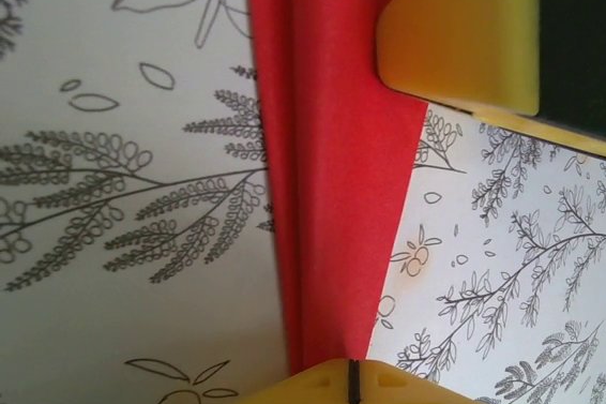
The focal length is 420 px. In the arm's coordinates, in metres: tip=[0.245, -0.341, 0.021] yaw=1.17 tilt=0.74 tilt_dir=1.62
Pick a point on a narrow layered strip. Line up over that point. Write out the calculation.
Narrow layered strip: at (331, 183)
Going straight down, the gripper lands at: (337, 369)
Offset right in the image ≈ -0.003 m
Offset up in the image ≈ 0.044 m
Image right, in the arm's axes = (cos(yaw), sin(yaw)) = (cos(1.17), sin(1.17)) = (0.390, 0.921)
Image up, in the arm's axes = (-sin(yaw), cos(yaw)) = (-0.921, 0.390)
Move = offset right × image right + offset up × image up = -0.003 × (0.390, 0.921) + 0.044 × (-0.921, 0.390) = (-0.042, 0.014) m
New position = tip + move = (0.245, -0.341) + (-0.042, 0.014) = (0.203, -0.327) m
Distance to move = √((-0.042)² + 0.014²) = 0.044 m
Already lined up (within 0.02 m)? 0.044 ≥ 0.02, so no
